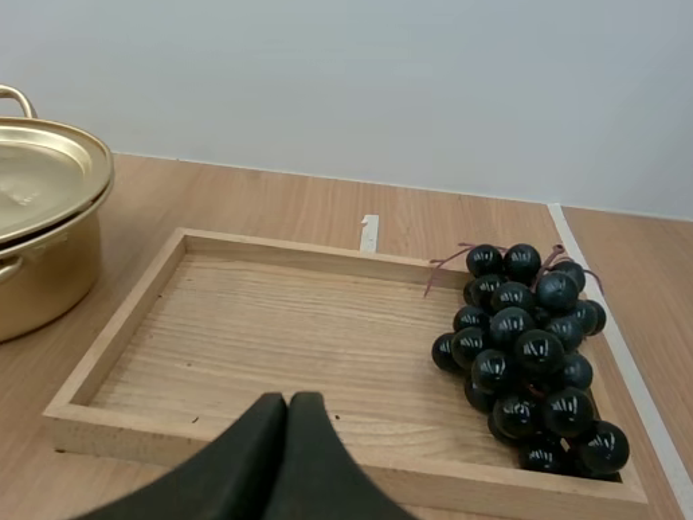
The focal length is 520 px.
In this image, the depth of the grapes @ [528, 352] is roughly 22 cm.
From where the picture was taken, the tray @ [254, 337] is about 29 cm away.
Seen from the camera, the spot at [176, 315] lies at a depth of 31 cm.
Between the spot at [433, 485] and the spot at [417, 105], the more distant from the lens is the spot at [417, 105].
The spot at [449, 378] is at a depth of 28 cm.
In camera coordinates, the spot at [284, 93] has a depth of 45 cm.
